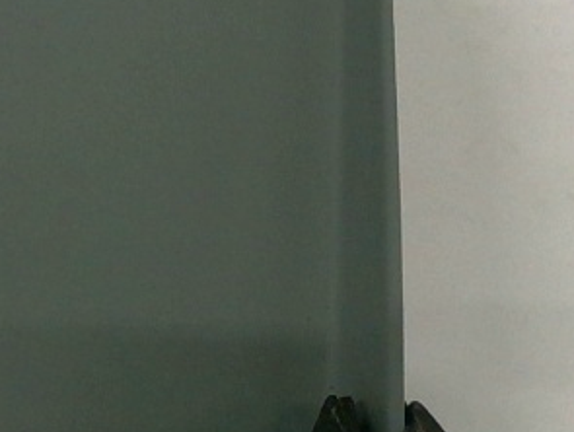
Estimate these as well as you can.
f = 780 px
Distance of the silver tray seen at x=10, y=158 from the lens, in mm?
approximately 134 mm
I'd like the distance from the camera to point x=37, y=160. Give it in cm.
approximately 13.4 cm
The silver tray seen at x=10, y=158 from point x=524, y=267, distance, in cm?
approximately 11.1 cm
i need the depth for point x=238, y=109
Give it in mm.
approximately 138 mm
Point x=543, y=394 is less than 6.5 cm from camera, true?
no
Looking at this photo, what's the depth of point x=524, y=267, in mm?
approximately 176 mm
